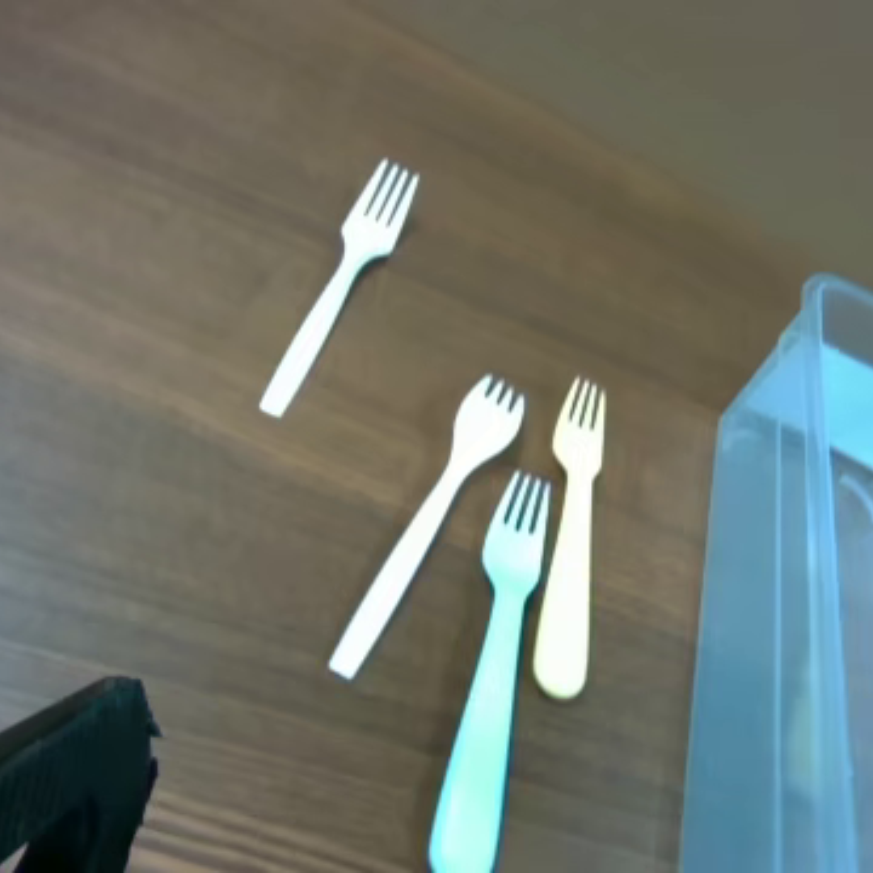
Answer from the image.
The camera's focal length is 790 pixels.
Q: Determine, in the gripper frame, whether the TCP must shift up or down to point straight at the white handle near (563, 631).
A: Down.
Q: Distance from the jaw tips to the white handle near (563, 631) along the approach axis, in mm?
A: Roughly 175 mm.
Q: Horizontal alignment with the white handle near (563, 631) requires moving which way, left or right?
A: Right.
